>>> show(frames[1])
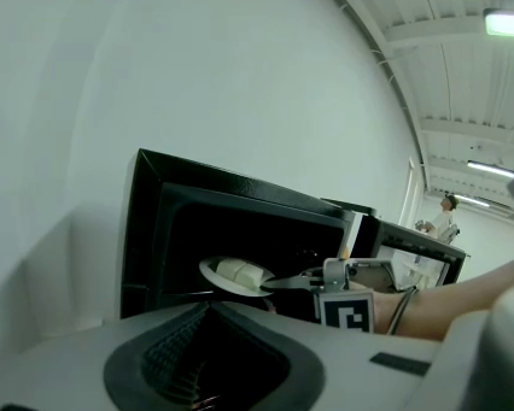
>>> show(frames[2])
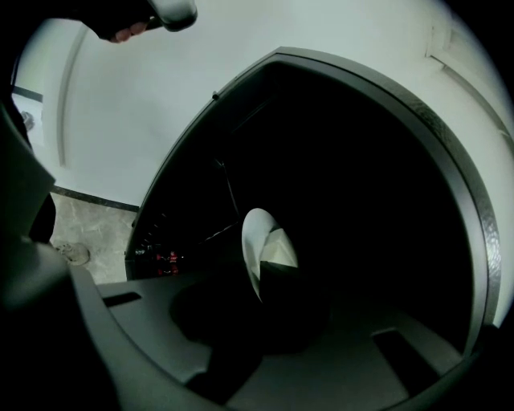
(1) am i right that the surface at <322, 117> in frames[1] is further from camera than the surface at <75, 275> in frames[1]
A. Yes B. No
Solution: A.
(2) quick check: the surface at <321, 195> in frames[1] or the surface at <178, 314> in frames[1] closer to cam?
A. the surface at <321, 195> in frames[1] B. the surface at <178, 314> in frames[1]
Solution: B.
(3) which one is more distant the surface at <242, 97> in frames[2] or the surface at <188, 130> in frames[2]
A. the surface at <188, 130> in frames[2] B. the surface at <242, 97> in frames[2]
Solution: A.
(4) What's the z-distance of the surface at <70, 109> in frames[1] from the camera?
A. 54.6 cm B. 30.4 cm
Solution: B.
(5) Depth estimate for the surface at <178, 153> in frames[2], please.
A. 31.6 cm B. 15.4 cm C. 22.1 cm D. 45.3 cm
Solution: B.
